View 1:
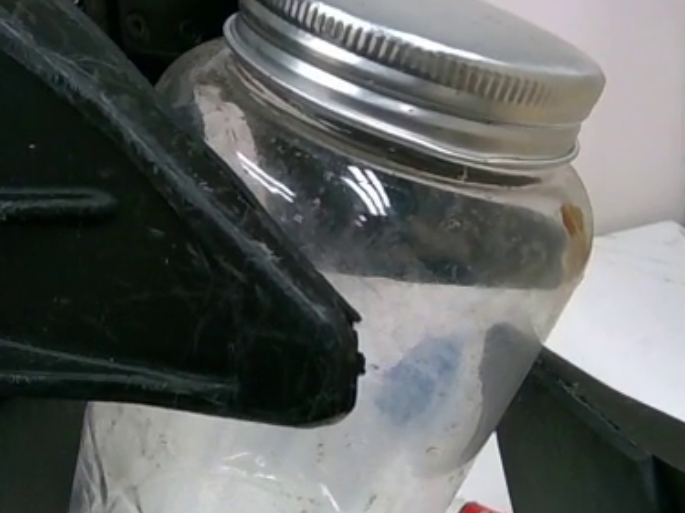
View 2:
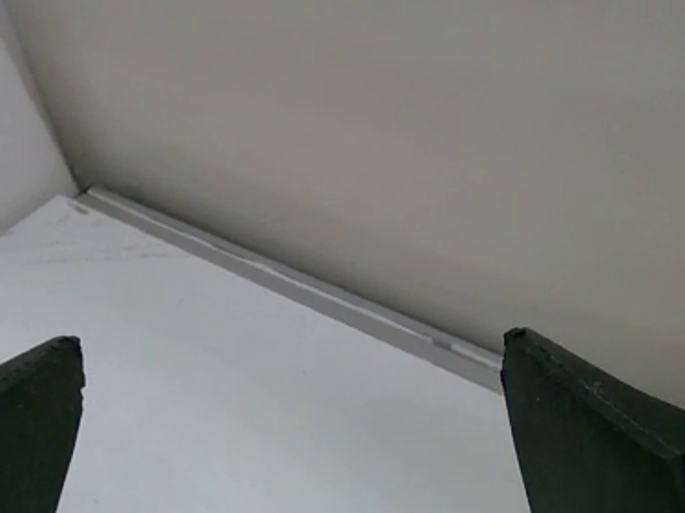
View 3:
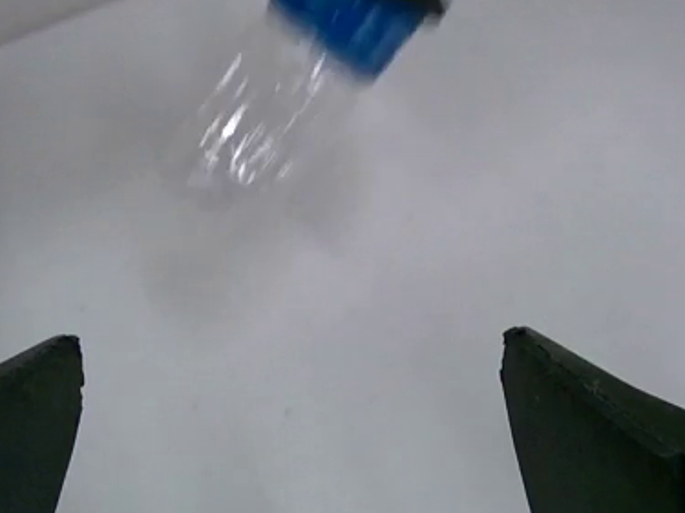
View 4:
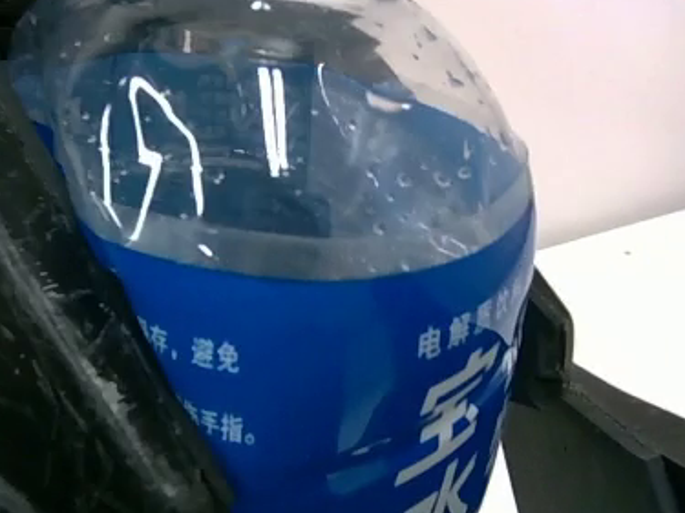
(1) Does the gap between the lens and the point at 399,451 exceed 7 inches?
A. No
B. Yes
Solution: A.
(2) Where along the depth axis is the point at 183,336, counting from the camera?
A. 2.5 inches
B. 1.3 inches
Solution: A.
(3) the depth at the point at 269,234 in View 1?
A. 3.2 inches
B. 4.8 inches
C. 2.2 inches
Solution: A.
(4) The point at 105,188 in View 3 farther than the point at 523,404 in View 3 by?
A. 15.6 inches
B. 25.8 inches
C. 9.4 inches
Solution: A.
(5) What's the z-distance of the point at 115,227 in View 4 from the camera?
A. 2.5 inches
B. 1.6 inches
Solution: A.
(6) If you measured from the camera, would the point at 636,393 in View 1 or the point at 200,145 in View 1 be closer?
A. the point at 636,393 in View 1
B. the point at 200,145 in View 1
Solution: B.
